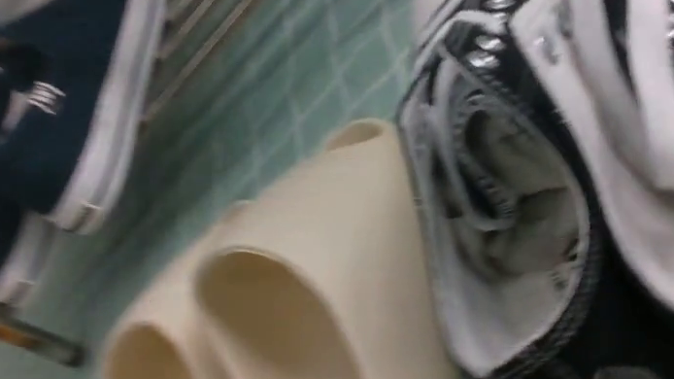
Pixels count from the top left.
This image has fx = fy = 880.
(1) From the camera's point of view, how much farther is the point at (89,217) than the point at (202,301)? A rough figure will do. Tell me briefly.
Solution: Around 0.25 m deeper.
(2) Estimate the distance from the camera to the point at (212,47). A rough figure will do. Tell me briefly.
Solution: About 0.77 m from the camera.
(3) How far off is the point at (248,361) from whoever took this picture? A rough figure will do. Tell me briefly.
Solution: About 0.40 m.
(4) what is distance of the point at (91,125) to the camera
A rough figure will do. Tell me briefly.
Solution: Somewhere near 0.65 m.
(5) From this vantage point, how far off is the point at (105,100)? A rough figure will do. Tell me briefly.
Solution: The camera is 0.66 m from the point at (105,100).
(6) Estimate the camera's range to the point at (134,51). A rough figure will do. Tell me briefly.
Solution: 0.68 m, roughly.
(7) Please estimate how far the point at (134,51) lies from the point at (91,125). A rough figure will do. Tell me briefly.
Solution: Best guess: 0.07 m.
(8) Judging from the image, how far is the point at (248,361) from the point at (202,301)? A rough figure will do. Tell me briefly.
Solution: Around 0.03 m.
